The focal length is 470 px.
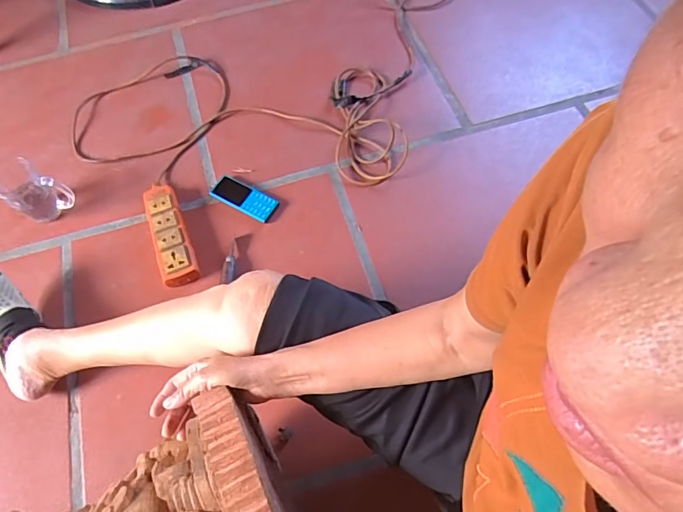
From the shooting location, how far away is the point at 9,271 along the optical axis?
82.2 cm

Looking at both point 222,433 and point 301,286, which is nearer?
point 222,433

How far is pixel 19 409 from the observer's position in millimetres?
712

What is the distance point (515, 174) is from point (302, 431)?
0.590m

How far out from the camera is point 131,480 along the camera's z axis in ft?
1.731

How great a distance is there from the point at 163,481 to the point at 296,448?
23.8 centimetres

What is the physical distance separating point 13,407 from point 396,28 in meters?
1.066

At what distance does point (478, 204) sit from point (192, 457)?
2.086ft

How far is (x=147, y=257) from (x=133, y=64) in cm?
51.2

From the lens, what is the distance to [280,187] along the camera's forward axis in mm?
897

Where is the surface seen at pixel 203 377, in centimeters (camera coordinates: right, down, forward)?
(-15.3, 13.5, 51.4)

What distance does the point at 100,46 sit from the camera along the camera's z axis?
109.3cm

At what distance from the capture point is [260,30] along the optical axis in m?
1.121

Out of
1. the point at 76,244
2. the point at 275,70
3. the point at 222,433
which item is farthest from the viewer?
the point at 275,70

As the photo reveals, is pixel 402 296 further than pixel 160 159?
No

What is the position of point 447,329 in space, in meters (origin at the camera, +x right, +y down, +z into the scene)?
(0.103, 0.072, 0.475)

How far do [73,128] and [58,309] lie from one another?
0.427m

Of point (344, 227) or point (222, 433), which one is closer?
point (222, 433)

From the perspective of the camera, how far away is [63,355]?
67.1cm

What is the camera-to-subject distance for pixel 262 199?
86.9 cm

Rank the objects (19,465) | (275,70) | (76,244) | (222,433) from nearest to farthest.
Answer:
(222,433), (19,465), (76,244), (275,70)

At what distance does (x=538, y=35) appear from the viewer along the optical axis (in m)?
1.084

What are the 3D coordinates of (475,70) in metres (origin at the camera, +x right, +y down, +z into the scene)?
(0.283, -0.395, 1.034)
